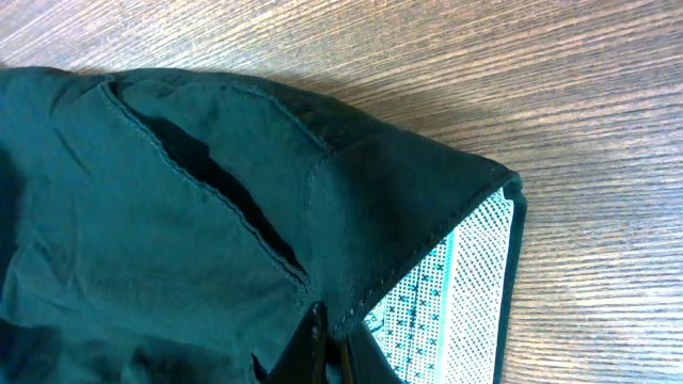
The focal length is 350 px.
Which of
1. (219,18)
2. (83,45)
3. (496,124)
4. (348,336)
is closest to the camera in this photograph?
(348,336)

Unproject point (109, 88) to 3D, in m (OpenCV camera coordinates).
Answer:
(-0.124, -0.056, 0.186)

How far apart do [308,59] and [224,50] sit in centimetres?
4.9

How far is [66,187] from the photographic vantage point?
22.4 centimetres

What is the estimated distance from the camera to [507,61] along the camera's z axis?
0.400 feet

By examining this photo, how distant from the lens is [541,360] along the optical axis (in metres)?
0.124

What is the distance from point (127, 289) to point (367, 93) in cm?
17.9

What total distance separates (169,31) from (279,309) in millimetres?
157

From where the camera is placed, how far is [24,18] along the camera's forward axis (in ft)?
0.782

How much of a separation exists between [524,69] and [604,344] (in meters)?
0.097

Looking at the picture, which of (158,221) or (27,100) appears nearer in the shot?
(158,221)

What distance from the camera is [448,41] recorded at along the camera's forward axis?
12.9cm

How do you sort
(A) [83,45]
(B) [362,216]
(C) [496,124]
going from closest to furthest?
(B) [362,216] < (C) [496,124] < (A) [83,45]

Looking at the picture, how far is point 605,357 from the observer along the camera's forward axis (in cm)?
11.6

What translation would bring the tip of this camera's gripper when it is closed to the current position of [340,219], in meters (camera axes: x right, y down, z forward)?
(0.001, -0.026, 0.009)

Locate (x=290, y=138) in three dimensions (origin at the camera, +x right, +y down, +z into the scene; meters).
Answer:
(-0.019, -0.021, 0.136)

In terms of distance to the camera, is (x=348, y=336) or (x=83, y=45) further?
(x=83, y=45)

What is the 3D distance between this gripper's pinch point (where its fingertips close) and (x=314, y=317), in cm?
1.7

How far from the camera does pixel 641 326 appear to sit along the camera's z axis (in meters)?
0.111

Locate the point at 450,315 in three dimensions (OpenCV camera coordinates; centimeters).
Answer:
(4.1, 4.6, 12.6)

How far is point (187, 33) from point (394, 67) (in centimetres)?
11.5

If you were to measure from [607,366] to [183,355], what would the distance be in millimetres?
197

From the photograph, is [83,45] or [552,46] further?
[83,45]

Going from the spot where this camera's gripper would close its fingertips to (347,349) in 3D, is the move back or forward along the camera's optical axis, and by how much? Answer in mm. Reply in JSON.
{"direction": "back", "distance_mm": 29}

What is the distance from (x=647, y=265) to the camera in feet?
0.360

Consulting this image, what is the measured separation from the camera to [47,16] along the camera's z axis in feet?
0.746

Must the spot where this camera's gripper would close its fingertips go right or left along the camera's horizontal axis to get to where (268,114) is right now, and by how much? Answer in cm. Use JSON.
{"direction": "left", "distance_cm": 2.8}
